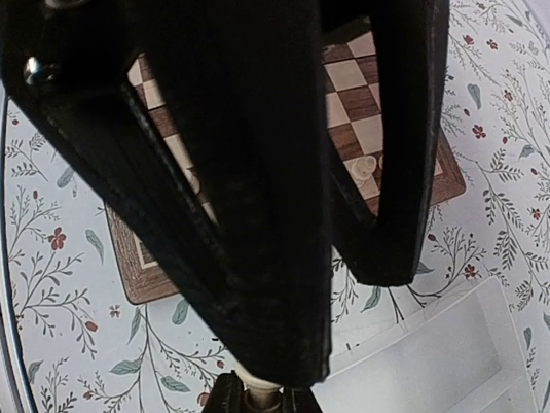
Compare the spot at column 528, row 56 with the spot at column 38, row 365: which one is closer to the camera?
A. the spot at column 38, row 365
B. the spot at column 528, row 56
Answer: A.
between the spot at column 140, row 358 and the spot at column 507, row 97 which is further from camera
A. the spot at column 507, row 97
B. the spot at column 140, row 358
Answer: A.
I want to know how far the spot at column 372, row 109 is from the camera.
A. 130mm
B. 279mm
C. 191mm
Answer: B.
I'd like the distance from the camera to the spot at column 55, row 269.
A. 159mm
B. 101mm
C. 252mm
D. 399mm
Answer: C.
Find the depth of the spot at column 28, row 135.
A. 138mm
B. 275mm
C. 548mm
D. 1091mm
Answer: B.
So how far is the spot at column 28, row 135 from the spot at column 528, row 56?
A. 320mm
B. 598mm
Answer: B.
